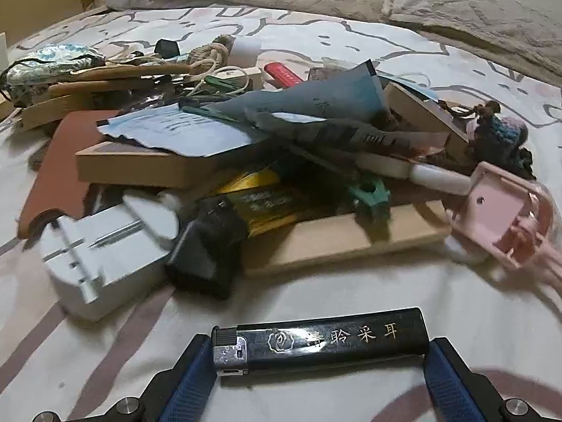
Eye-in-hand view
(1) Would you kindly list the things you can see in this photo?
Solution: I can see a black lighter with gold writing, a pink plastic item, a pale grey plastic item, a brown flat item, wooden pieces, crumpled packaging and other small items piled on a patterned cloth, along with two gripper fingers.
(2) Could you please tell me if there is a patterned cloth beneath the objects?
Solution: Yes, there is.
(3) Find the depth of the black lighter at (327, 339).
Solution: Around 4.2 inches
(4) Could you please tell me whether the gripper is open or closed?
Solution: The gripper is open, with its two fingers spread apart.
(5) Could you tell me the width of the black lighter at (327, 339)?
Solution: Around 0.6 inches
